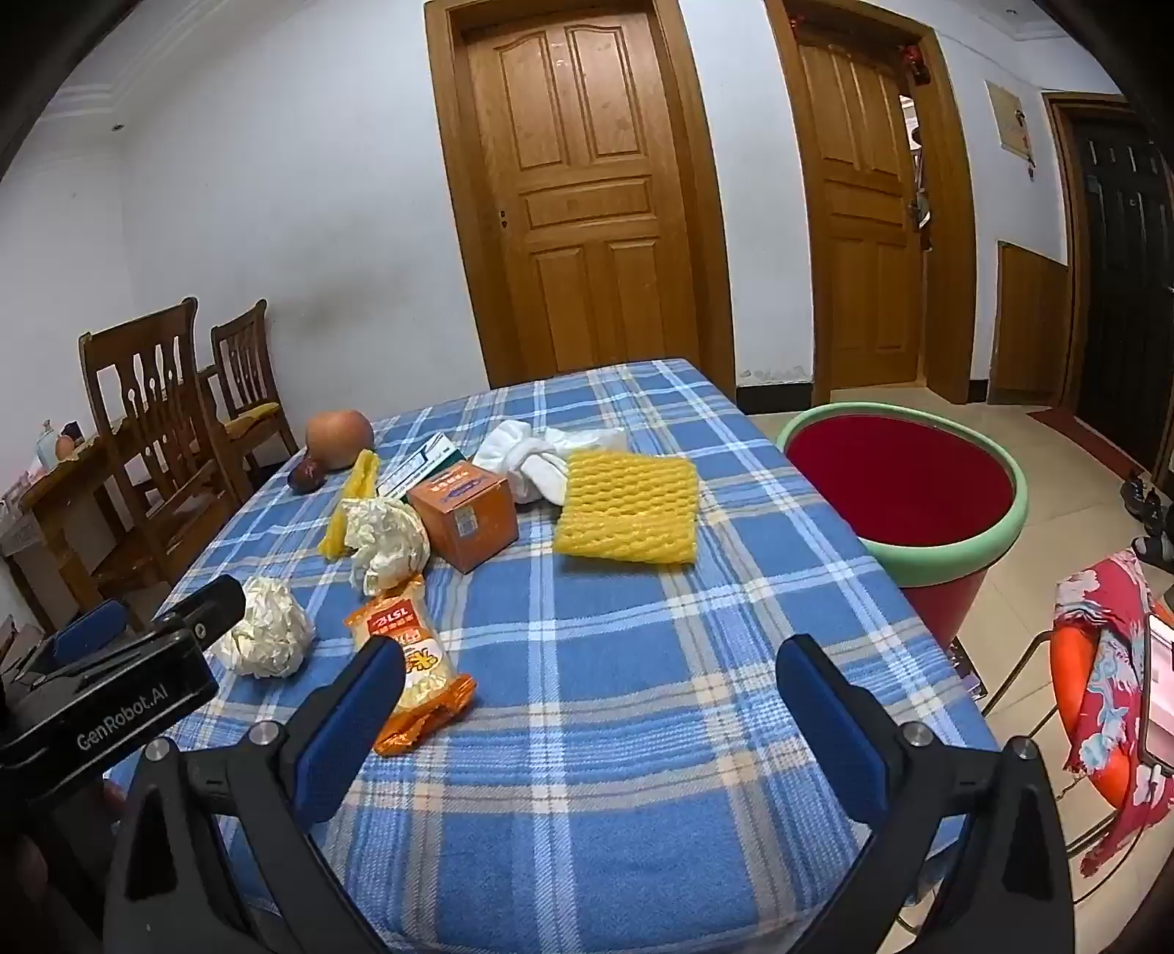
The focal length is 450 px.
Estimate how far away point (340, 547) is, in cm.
28.8
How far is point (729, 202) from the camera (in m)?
1.317
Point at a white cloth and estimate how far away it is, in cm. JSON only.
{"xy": [532, 461], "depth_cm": 28.6}
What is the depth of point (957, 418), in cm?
153.5
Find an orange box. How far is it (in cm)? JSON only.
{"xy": [467, 511], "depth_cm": 24.2}
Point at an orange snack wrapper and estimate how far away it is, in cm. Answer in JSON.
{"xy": [438, 693], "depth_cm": 16.4}
